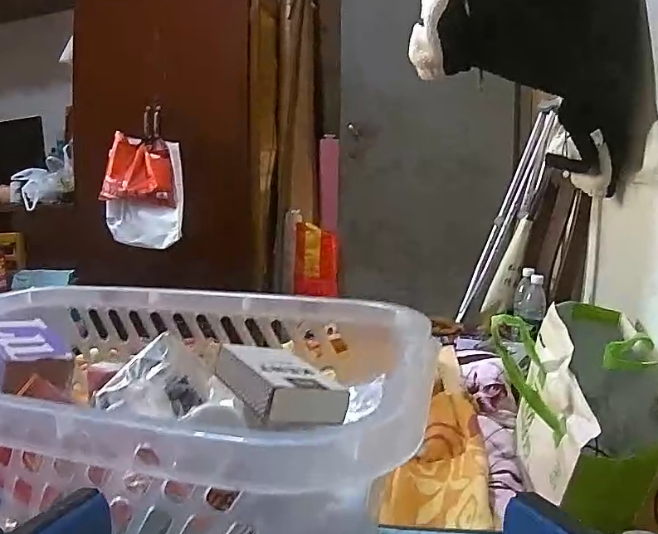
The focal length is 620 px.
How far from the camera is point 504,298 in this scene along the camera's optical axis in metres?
1.781

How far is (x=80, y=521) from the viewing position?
0.338 ft

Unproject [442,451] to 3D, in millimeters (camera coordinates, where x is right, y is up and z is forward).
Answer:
(179, -284, 925)

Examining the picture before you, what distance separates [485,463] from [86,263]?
6.888 ft

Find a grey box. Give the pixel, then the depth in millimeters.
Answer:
(281, 384), 230 millimeters

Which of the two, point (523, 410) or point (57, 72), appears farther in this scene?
point (57, 72)

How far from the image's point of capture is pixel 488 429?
3.136 ft

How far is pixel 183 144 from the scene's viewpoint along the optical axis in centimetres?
239.5

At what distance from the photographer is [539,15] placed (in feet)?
3.749

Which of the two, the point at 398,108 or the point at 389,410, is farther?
the point at 398,108

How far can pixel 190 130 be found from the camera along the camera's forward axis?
2.384 m

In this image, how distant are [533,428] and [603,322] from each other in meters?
0.184

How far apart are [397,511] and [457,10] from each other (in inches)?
36.60

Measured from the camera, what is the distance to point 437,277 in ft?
8.841

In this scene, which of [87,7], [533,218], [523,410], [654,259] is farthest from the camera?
[87,7]

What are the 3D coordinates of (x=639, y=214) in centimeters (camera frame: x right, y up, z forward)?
(64.6, 12.6, 118.1)

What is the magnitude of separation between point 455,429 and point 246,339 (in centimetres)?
68.8

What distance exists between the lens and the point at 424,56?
120.0 centimetres
